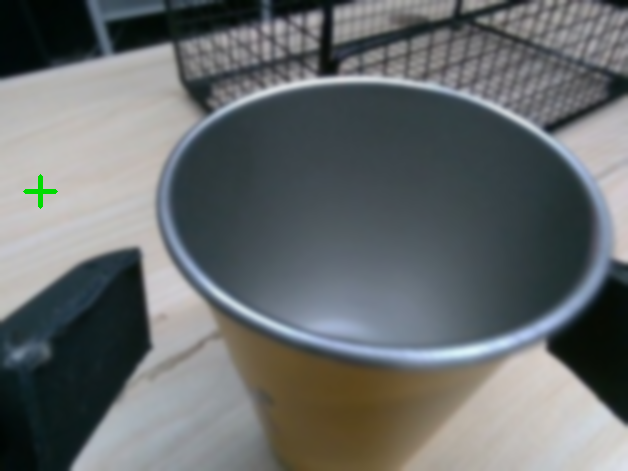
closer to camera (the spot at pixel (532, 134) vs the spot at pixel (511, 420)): the spot at pixel (532, 134)
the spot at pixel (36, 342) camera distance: 0.057 m
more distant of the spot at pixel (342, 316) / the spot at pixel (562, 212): the spot at pixel (342, 316)
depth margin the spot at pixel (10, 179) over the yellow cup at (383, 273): 0.122 m
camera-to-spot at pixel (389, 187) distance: 0.131 m
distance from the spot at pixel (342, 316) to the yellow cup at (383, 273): 0.023 m
